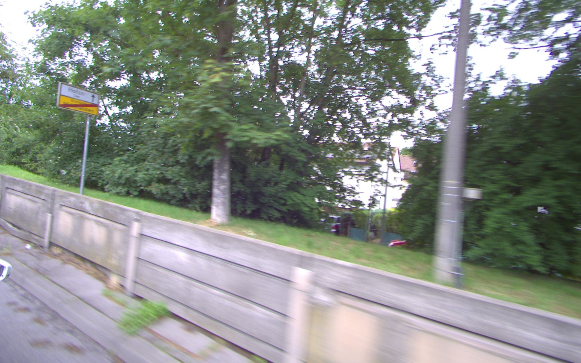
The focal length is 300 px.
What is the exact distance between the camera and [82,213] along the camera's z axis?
400 centimetres

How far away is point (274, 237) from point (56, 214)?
3.83 metres

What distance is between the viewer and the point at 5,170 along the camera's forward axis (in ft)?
48.0

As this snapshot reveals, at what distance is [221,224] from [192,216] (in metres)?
1.20

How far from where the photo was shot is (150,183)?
10.7 metres

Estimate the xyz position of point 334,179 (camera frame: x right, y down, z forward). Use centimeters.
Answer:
(152, -33, 1059)

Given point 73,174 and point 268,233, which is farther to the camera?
point 73,174

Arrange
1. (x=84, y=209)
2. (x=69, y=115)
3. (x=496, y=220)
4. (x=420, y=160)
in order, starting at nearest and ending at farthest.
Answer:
(x=84, y=209), (x=496, y=220), (x=420, y=160), (x=69, y=115)

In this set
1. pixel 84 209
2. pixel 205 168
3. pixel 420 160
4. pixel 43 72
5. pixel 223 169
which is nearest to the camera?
pixel 84 209

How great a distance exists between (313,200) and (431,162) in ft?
12.4

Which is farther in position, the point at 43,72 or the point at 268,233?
the point at 43,72

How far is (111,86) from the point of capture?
12.2 m

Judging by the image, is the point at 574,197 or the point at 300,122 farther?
the point at 300,122

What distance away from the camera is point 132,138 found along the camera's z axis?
1134 centimetres

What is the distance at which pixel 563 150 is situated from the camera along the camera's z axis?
19.3ft

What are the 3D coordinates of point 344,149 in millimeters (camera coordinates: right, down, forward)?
(2614, -1932, 14836)

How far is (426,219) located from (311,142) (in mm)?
5249

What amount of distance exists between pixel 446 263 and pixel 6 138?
72.3ft

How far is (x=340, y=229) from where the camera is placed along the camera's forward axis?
20066mm

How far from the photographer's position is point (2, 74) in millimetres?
20182

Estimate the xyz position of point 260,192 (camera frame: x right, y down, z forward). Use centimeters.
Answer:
(-100, 8, 948)

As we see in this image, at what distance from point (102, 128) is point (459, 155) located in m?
16.6

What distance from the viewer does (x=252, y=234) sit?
6.62 meters
